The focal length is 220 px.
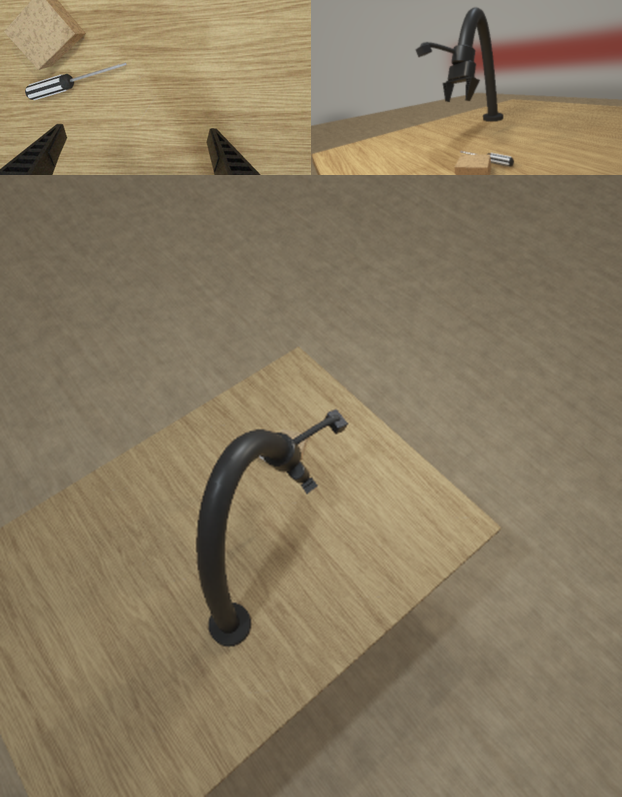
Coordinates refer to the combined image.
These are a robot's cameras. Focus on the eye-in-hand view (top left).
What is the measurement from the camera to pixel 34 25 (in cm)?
24.4

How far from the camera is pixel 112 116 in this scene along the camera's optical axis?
0.987ft

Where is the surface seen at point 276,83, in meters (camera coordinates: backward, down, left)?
(-0.268, -0.005, -0.146)

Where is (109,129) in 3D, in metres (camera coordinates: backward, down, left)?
(-0.307, 0.061, 0.066)

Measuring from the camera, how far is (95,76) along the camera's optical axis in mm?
288

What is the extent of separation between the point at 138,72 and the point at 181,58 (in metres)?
0.058

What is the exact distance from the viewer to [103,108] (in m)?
0.299

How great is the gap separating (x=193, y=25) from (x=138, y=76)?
0.093 meters

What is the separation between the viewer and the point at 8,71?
299 mm

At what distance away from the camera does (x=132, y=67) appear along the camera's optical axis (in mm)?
280

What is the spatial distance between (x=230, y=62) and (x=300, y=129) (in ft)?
0.408

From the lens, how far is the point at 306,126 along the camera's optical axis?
27.8 cm

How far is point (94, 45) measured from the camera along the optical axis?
0.909ft
